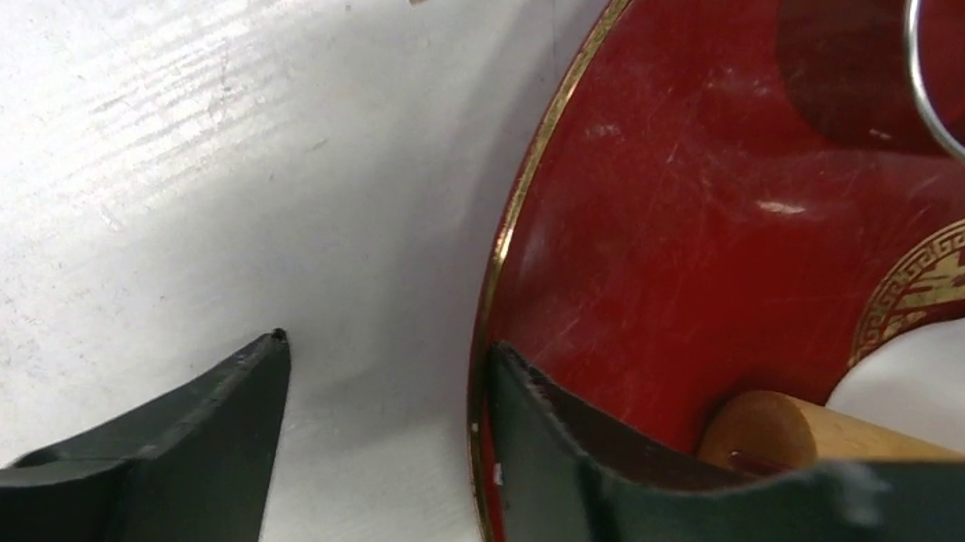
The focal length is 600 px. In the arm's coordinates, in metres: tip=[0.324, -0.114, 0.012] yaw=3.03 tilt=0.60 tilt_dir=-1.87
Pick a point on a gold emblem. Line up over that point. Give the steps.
Gold emblem: pixel (939, 277)
Spot straight below the gripper: (382, 341)
Offset right in the image ≈ 0.157 m
Offset up in the image ≈ 0.013 m
Image right, in the arm's axes = (cos(yaw), sin(yaw)) = (cos(3.03), sin(3.03)) = (-0.994, 0.111)
Image up, in the arm's axes = (-sin(yaw), cos(yaw)) = (-0.111, -0.994)
Move = offset right × image right + offset up × image up = 0.157 × (-0.994, 0.111) + 0.013 × (-0.111, -0.994) = (-0.158, 0.005) m
Goal = tip + move = (0.324, -0.114) + (-0.158, 0.005) = (0.166, -0.109) m
Distance to move = √((-0.158)² + 0.005²) = 0.158 m
Lined up already (within 0.02 m)? 0.158 ≥ 0.02, so no
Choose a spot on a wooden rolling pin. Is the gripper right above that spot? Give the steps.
Wooden rolling pin: pixel (773, 432)
Spot straight below the gripper: (382, 341)
Offset right in the image ≈ 0.101 m
Offset up in the image ≈ -0.023 m
Image right, in the arm's axes = (cos(yaw), sin(yaw)) = (cos(3.03), sin(3.03)) = (-0.994, 0.111)
Image up, in the arm's axes = (-sin(yaw), cos(yaw)) = (-0.111, -0.994)
Move = offset right × image right + offset up × image up = 0.101 × (-0.994, 0.111) + (-0.023) × (-0.111, -0.994) = (-0.098, 0.034) m
Goal = tip + move = (0.324, -0.114) + (-0.098, 0.034) = (0.226, -0.080) m
Distance to move = √((-0.098)² + 0.034²) = 0.104 m
Lined up (within 0.02 m)? 0.104 ≥ 0.02, so no
